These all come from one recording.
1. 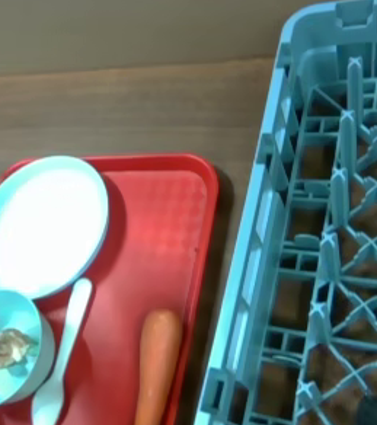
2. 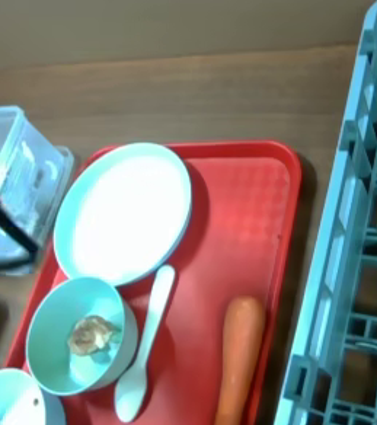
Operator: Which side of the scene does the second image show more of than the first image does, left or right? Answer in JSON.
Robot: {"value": "left"}
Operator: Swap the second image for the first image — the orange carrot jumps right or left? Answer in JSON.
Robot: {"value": "left"}
